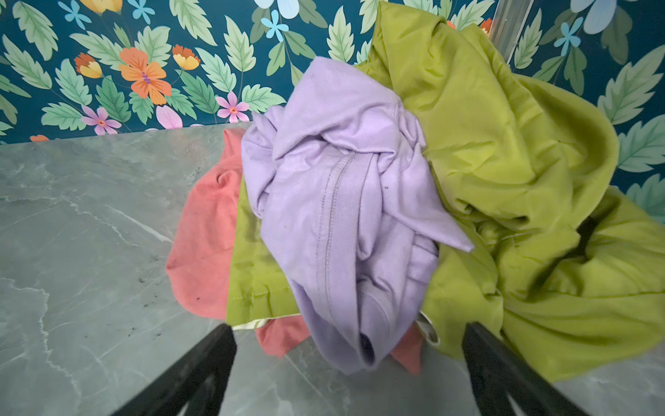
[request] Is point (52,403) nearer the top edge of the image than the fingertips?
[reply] Nope.
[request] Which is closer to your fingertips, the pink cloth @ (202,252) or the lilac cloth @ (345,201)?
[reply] The lilac cloth, it's closer.
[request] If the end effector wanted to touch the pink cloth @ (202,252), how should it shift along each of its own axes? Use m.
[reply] Go 0.136 metres to the left, 0.052 metres down and 0.116 metres forward.
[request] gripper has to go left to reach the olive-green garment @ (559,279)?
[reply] Nope
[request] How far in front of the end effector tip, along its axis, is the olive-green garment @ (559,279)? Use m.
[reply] The olive-green garment @ (559,279): 0.037 metres.
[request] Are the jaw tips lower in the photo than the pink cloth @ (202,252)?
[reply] Yep.
